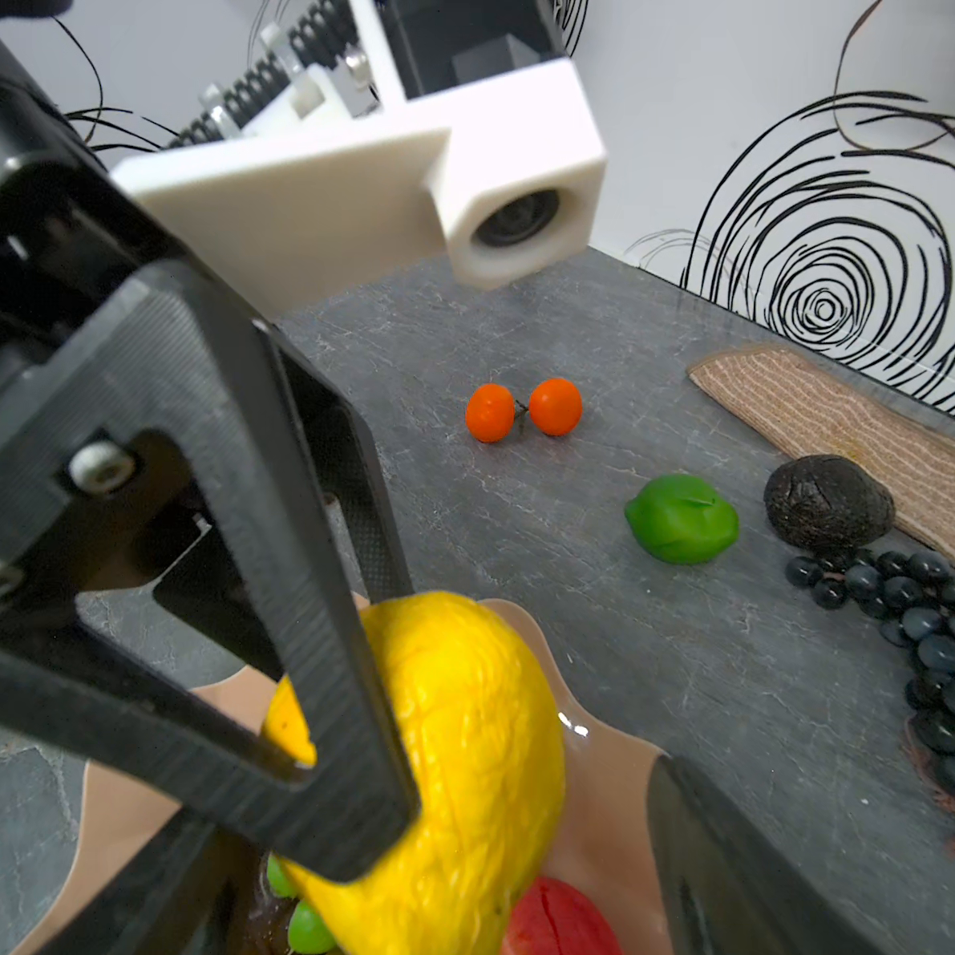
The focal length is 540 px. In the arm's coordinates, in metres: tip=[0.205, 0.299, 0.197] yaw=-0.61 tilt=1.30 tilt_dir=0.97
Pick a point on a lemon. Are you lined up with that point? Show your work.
Lemon: at (430, 907)
Going straight down, the gripper lands at: (446, 784)
Gap right in the image ≈ -0.003 m
Gap up in the image ≈ -0.019 m
Image right, in the arm's axes = (cos(yaw), sin(yaw)) = (cos(-0.61), sin(-0.61)) = (0.820, -0.573)
Image up, in the arm's axes = (-sin(yaw), cos(yaw)) = (0.573, 0.820)
Move = gap right × image right + gap up × image up = -0.003 × (0.820, -0.573) + (-0.019) × (0.573, 0.820) = (-0.013, -0.014) m
New position = tip + move = (0.205, 0.299) + (-0.013, -0.014) = (0.192, 0.285) m
Distance to move = √((-0.013)² + (-0.014)²) = 0.019 m
Lined up (within 0.02 m)? 0.019 < 0.02, so yes
